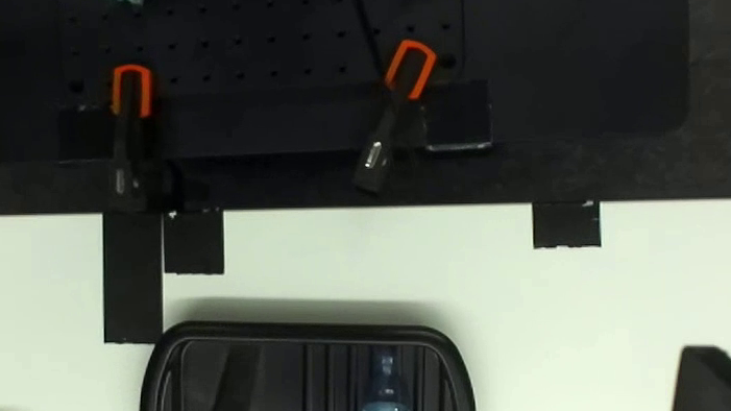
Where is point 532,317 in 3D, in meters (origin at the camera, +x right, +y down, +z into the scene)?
(0.128, 0.087, 0.592)

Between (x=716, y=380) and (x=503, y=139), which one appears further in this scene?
(x=503, y=139)

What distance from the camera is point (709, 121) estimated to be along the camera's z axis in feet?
4.292

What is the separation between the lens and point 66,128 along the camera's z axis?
60.1 centimetres

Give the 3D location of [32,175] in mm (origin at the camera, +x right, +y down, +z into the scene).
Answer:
(-622, -56, 1405)

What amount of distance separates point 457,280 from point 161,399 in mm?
251

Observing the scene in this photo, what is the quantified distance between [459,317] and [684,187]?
2.812 feet

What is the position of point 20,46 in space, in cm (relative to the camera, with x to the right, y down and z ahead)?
(-27.3, -12.6, 60.3)

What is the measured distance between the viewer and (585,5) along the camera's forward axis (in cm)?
57.0

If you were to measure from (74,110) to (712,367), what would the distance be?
1.812 feet

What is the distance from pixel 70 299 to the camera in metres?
0.618

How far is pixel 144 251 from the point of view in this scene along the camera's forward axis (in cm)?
61.4

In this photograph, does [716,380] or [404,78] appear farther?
[404,78]

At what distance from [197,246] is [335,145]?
14.0 cm

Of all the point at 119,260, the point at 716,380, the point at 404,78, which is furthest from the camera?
the point at 119,260

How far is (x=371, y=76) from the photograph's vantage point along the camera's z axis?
0.578 meters

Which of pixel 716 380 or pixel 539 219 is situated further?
pixel 539 219

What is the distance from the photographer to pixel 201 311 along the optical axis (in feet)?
1.999

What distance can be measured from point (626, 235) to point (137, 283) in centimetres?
38.5

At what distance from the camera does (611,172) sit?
1312 mm

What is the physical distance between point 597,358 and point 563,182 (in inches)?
29.65

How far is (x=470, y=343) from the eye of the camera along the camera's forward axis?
0.596 meters

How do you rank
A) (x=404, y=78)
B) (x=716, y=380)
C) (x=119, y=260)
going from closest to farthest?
(x=716, y=380)
(x=404, y=78)
(x=119, y=260)
